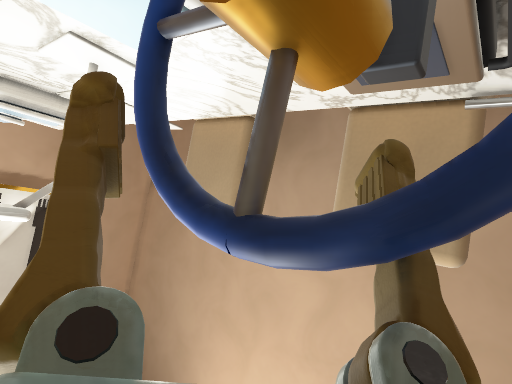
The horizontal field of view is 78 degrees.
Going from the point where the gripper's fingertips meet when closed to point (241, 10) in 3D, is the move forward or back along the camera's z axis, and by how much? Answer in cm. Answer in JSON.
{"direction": "back", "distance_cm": 4.3}

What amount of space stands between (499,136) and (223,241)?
0.077m

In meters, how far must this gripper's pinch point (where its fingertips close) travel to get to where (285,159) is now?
2.150

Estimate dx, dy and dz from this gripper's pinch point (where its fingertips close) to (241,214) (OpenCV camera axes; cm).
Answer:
(-0.3, 3.0, -2.9)

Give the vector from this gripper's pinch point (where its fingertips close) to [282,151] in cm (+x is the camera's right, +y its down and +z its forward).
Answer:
(19.3, -26.9, 215.7)

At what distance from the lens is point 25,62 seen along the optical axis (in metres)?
0.845

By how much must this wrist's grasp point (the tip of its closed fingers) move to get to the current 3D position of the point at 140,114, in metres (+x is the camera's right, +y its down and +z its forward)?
(-0.053, -0.014, 0.016)

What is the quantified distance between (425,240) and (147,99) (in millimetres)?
133

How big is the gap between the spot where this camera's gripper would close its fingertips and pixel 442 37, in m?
0.337

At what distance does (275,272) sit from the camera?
2.159 metres

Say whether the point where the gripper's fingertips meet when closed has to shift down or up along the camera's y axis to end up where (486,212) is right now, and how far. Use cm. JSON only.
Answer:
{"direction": "down", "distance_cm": 2.7}

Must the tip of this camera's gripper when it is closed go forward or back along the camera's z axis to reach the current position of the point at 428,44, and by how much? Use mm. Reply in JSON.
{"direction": "forward", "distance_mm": 54}

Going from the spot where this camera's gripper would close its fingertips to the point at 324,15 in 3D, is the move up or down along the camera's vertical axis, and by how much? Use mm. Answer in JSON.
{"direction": "up", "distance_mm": 31}

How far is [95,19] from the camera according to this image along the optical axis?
0.476 m

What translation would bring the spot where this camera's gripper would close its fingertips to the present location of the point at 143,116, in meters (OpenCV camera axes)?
(-0.051, -0.012, 0.015)

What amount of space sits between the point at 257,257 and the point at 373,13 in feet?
0.297

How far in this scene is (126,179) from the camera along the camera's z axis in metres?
3.047

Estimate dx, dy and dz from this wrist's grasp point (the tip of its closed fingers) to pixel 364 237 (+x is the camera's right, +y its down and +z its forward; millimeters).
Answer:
(27, 34, -57)

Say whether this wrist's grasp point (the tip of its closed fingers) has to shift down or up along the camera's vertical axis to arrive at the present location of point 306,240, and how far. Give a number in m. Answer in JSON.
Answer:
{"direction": "down", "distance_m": 0.036}

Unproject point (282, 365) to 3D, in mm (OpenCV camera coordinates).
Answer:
(168, 1101, 2013)
